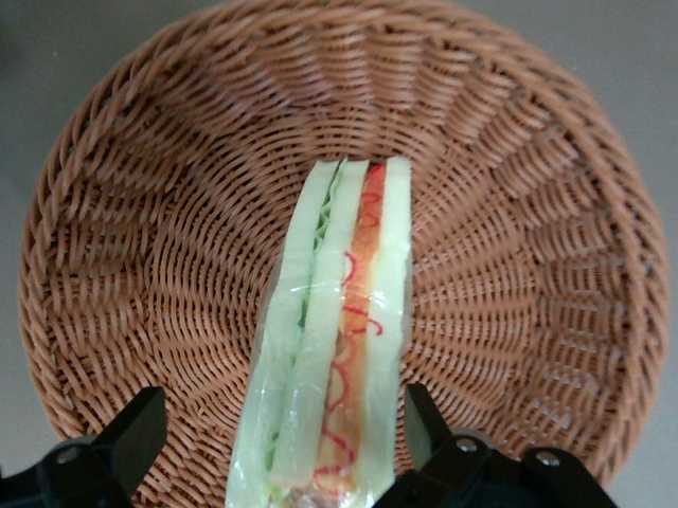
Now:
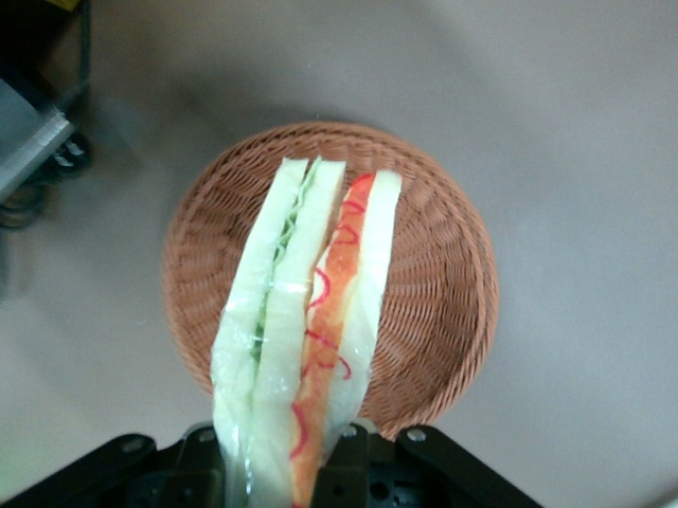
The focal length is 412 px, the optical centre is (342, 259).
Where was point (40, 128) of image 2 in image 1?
out of view
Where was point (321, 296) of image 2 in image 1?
moved
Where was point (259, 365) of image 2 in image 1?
moved
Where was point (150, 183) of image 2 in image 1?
[32, 92]
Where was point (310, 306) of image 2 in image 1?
moved
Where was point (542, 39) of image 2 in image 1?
out of view
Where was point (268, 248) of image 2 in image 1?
moved
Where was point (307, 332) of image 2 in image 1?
moved
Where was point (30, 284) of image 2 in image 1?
out of view
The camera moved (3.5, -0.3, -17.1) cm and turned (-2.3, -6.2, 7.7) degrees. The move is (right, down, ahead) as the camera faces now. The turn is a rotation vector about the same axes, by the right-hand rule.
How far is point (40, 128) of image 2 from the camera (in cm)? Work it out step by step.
Match in image 1: out of view, so can't triangulate
Estimated depth ≈ 33.6 cm
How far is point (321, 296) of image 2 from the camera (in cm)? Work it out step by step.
Match in image 1: it moved, so can't triangulate
Estimated depth ≈ 12.8 cm
